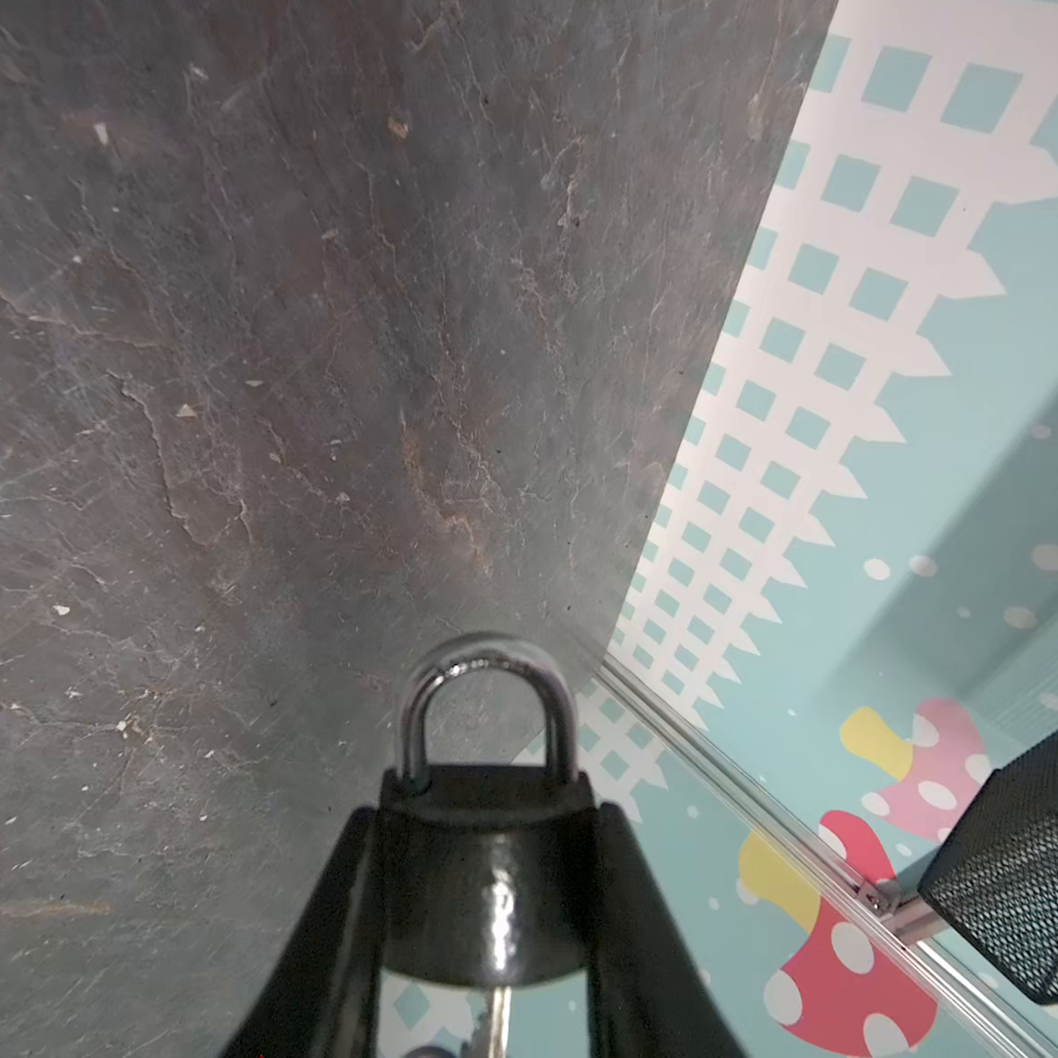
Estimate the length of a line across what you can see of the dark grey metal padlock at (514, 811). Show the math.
True size ≈ 3.1 cm
Edge pixels: (381, 811), (595, 811)
Size in pixels = 595 − 381 = 214 px
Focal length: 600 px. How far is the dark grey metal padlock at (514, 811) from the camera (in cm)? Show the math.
Depth = focal length × true size / size in pixels = 600 × 3.1 / 214 = 8.7 cm
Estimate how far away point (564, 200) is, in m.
0.278
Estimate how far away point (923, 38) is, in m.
0.373
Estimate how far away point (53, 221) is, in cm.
14.6
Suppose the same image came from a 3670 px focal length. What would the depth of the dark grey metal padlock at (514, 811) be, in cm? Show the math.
Depth = focal length × true size / size in pixels = 3670 × 3.1 / 214 = 53.2 cm
